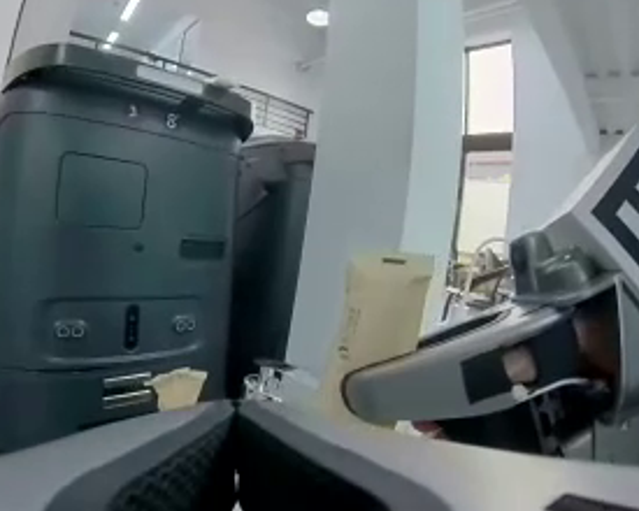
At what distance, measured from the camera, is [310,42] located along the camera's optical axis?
6034 mm

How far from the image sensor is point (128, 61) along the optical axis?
1.481 feet

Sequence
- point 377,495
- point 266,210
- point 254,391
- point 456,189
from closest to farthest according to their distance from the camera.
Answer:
1. point 377,495
2. point 254,391
3. point 456,189
4. point 266,210

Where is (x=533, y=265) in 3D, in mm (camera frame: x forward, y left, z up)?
(182, -114, -7)

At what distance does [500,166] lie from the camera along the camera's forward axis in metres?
5.293

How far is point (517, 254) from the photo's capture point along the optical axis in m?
0.195

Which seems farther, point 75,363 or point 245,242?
point 245,242

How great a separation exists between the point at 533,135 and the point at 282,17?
14.901 ft

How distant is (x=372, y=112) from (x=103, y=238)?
551mm

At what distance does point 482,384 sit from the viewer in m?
0.146

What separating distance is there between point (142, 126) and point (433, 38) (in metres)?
0.578

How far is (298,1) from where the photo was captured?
17.100 feet

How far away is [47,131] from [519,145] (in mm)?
5786

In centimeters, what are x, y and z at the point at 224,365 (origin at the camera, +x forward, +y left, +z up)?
(80.4, 21.9, -26.9)

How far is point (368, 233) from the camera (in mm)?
663

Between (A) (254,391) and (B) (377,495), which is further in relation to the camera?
(A) (254,391)

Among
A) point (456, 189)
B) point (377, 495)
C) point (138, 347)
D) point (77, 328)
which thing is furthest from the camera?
point (456, 189)

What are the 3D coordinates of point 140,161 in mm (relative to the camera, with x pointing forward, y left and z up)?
(554, 314, 169)

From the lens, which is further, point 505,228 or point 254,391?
point 505,228

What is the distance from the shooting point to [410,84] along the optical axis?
59.5 centimetres

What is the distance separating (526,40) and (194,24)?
5138 mm

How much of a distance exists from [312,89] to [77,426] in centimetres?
680.2

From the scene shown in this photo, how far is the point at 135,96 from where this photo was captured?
0.519 metres
